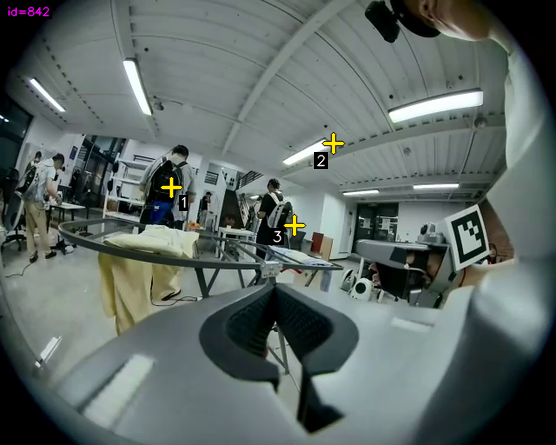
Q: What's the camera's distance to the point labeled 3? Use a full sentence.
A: Along the camera's viewing axis, the point labeled 3 is 17.5 ft out.
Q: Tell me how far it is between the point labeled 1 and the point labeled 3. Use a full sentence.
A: Measured in 3D, the distance from the point labeled 1 to the point labeled 3 is 15.5 ft.
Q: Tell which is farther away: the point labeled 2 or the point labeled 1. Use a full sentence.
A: Ranking the point labeled 2 and the point labeled 1 by depth, the farther comes out as the point labeled 2.
